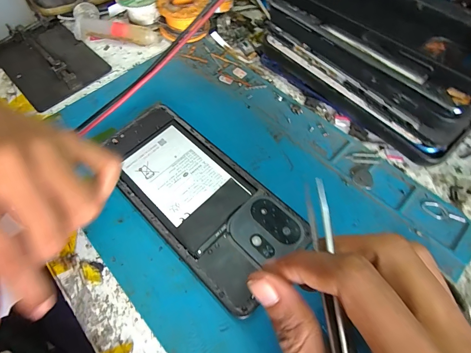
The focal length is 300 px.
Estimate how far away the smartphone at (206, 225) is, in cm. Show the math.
Opposite edges: (126, 126), (262, 262)
Actual span across the view ≈ 13.8 cm
Apparent span = √((262 − 126)² + (262 − 126)²) = 192 px
Distance = focal length × actual span / apparent span = 300 × 13.8 / 192 = 21.6 cm
